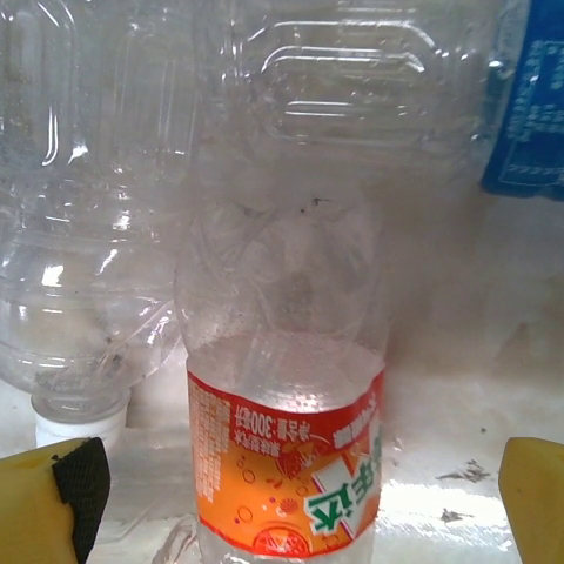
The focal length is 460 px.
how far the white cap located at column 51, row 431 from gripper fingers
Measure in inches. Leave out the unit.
4

